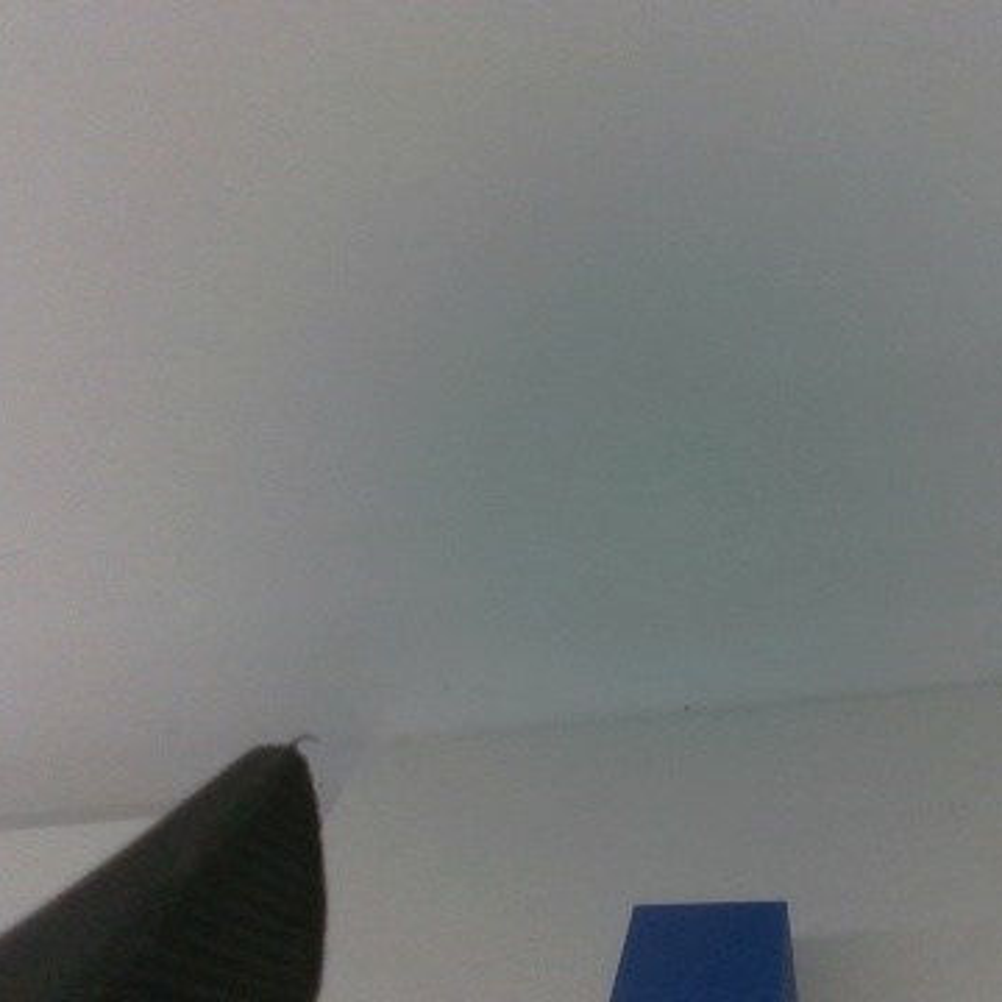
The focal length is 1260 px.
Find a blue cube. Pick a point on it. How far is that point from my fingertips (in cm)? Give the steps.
Where the fingertips would meet: at (703, 830), depth ≈ 11.9 cm
Blue cube: at (711, 950), depth ≈ 38.3 cm
Forward = object depth - fingertip depth = 38.3 - 11.9 = 26.4 cm
Right of the fingertips ≈ 1.1 cm
Down from the fingertips ≈ 10.5 cm
Straight-line distance = √(forward² + right² + down²) = √(26.4² + 1.1² + 10.5²) = 28.4 cm
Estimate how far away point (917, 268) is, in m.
0.58
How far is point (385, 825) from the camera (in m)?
0.59
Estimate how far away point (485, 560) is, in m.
0.64
